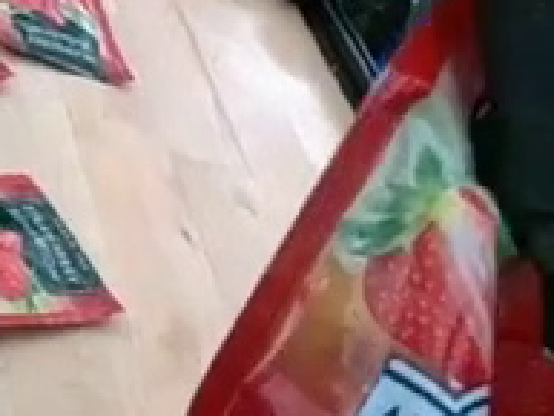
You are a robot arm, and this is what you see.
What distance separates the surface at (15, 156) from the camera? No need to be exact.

34 centimeters

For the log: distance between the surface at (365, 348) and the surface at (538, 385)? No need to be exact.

3 centimeters

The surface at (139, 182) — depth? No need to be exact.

38 centimeters

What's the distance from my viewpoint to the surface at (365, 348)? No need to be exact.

9 centimeters

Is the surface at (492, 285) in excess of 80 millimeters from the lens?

Yes

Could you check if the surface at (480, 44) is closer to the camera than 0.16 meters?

Yes

